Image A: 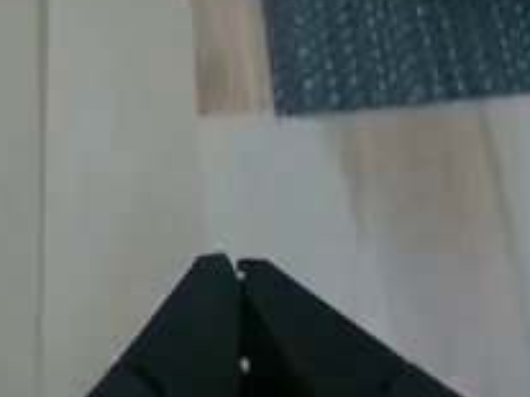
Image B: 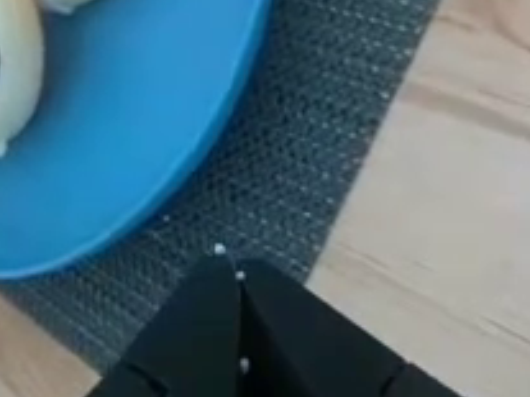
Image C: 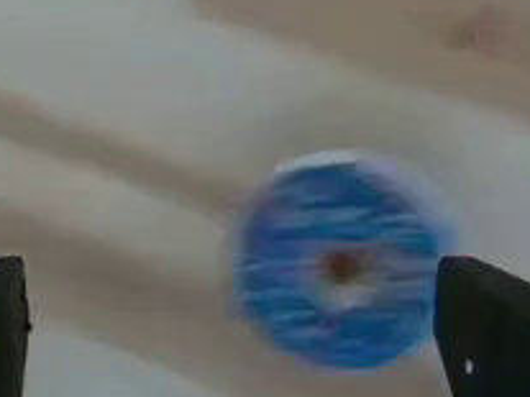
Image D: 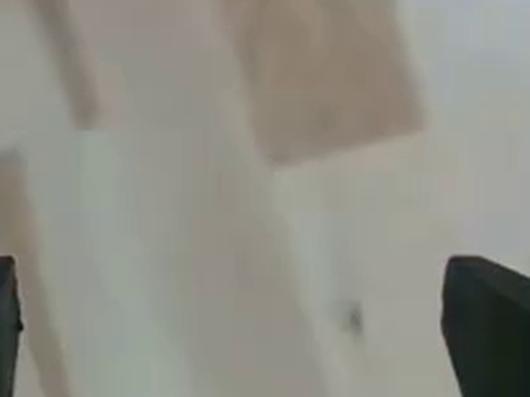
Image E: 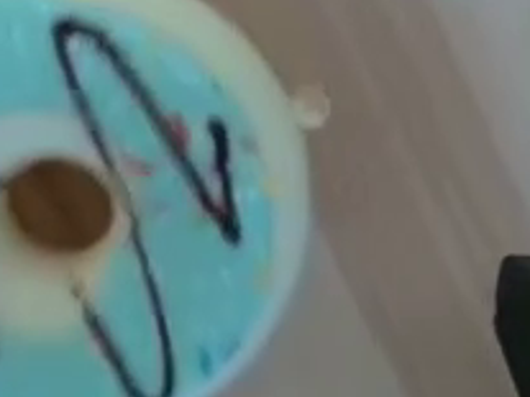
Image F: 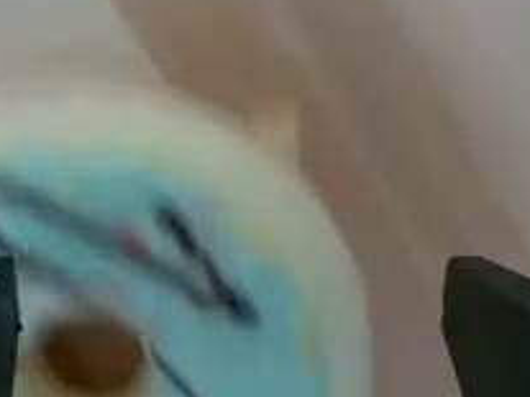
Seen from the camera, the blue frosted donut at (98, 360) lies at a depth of 114 mm.
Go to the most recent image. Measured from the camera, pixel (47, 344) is 113 mm away.
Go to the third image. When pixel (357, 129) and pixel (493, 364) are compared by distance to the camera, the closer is pixel (493, 364).
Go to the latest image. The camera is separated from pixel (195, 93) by 128 mm.
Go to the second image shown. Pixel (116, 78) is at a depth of 311 mm.
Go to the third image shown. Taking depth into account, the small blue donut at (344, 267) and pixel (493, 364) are 84 mm apart.
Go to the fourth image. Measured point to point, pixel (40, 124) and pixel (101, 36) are 32 mm apart.
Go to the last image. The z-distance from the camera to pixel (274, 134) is 129 mm.
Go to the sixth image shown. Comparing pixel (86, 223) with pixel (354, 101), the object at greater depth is pixel (354, 101).
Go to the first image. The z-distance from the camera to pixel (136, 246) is 220 mm.
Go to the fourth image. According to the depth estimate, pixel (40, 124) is 244 mm from the camera.
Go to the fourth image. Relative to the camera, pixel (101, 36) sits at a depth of 239 mm.
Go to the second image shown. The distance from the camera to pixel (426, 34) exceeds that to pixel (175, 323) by 171 mm.
